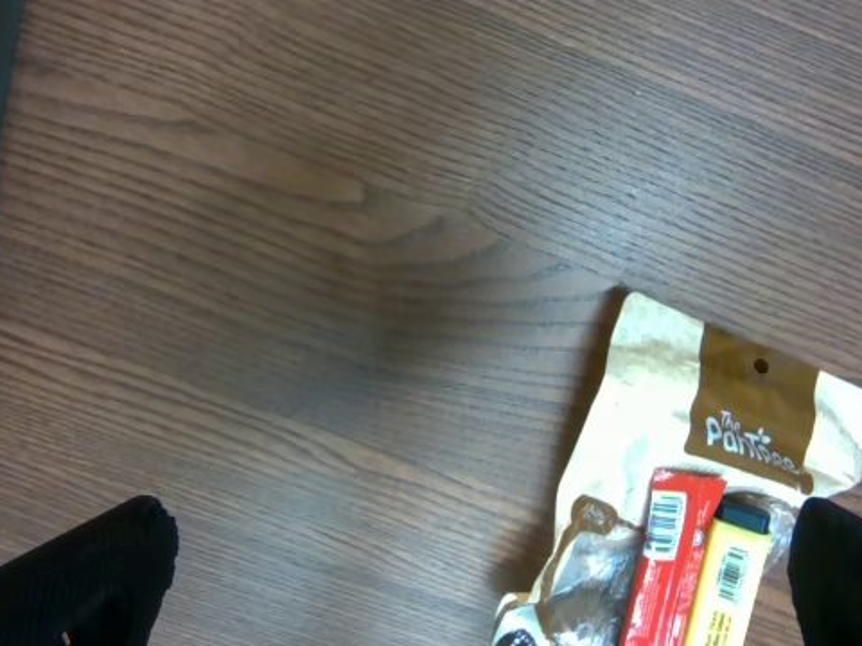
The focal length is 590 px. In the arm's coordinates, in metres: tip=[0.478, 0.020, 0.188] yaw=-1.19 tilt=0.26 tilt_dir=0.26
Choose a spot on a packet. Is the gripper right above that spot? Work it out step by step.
Packet: pixel (713, 406)
Going straight down, the gripper lands at: (457, 316)
Gap right in the image ≈ 0.116 m
Gap up in the image ≈ -0.036 m
Image right, in the arm's axes = (cos(yaw), sin(yaw)) = (cos(-1.19), sin(-1.19)) = (0.372, -0.928)
Image up, in the arm's axes = (-sin(yaw), cos(yaw)) = (0.928, 0.372)
Move = gap right × image right + gap up × image up = 0.116 × (0.372, -0.928) + (-0.036) × (0.928, 0.372) = (0.010, -0.121) m
New position = tip + move = (0.478, 0.020) + (0.010, -0.121) = (0.488, -0.101) m
Length of the move = √(0.010² + (-0.121)²) = 0.121 m
Lined up (within 0.02 m)? 0.121 ≥ 0.02, so no
